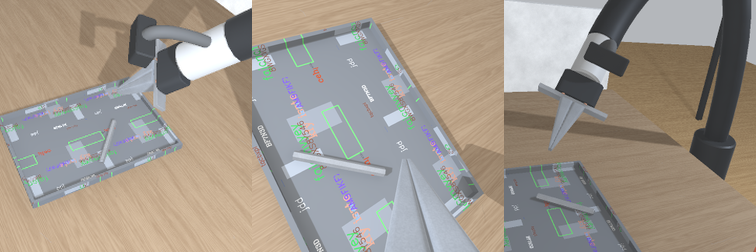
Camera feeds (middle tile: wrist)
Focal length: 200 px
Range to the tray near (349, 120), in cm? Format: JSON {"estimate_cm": 20.8}
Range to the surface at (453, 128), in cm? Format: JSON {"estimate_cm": 24.5}
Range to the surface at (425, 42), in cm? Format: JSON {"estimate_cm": 27.9}
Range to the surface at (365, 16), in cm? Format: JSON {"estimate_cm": 26.4}
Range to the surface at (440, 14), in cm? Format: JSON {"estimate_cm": 30.7}
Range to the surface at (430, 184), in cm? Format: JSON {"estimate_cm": 21.1}
